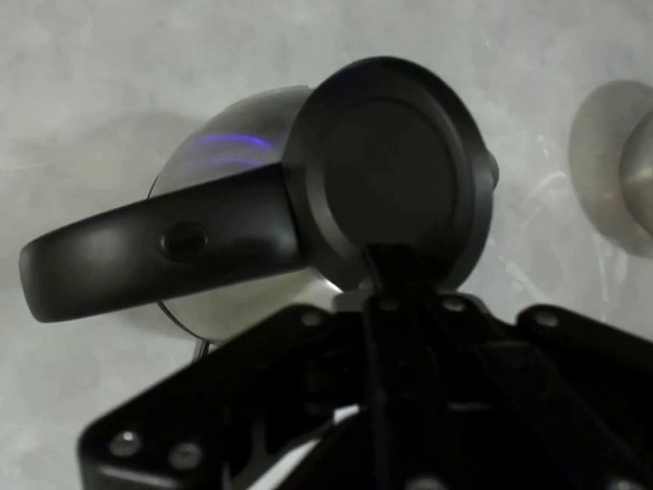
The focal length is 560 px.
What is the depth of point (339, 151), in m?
0.202
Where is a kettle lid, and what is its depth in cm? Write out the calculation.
Position in the image: (390, 167)
Opposite edges: (285, 173), (496, 172)
Apparent size = sqrt((496 - 285)^2 + (173 - 172)^2) = 211 px
Physical size: about 7.9 cm
Depth = focal length * physical size / apparent size = 560 * 7.9 / 211 = 21.0 cm
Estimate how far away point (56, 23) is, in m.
0.419
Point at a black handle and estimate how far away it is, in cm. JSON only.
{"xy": [204, 237], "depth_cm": 20.3}
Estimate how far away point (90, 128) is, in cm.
41.7
